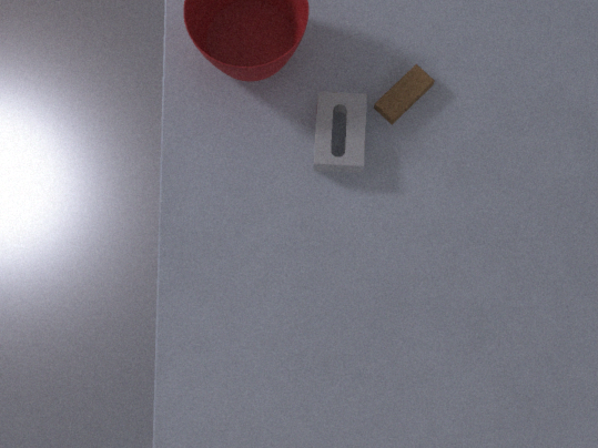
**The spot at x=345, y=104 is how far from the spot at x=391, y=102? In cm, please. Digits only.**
5

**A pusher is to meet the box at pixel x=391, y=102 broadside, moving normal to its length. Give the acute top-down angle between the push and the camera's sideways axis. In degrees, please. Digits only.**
46

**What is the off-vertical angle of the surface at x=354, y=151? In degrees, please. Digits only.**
90

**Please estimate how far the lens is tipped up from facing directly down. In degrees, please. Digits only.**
13

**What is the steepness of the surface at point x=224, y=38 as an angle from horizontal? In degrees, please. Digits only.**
0

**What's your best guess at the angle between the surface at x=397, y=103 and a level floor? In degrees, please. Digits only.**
1

